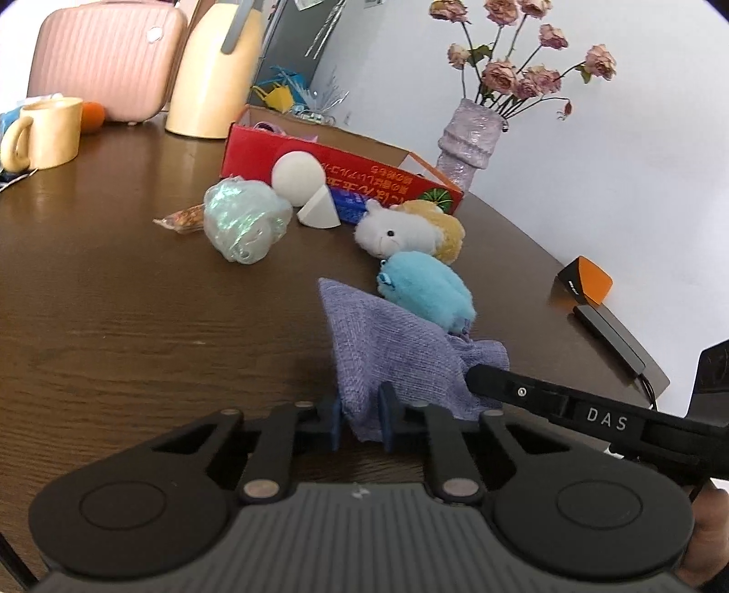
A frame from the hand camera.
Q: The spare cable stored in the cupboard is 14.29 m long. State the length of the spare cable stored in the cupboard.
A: 14.29 m
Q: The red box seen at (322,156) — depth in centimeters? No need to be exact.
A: 38 centimetres
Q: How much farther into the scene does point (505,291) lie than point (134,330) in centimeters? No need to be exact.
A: 25 centimetres
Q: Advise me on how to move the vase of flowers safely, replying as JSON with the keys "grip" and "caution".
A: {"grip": "hold the vase firmly around its body", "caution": "keep it upright and avoid knocking the flower stems"}
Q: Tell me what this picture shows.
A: A dark gripper is in front of a purple cloth on a brown wooden table, with soft toys, a red box, a vase of pink flowers, a mug and other items behind it.
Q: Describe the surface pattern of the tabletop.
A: The tabletop is dark brown with a streaky wood-grain pattern.
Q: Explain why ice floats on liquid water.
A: Ice floats because it is less dense than liquid water.
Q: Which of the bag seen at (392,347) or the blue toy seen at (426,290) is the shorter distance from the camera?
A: The bag
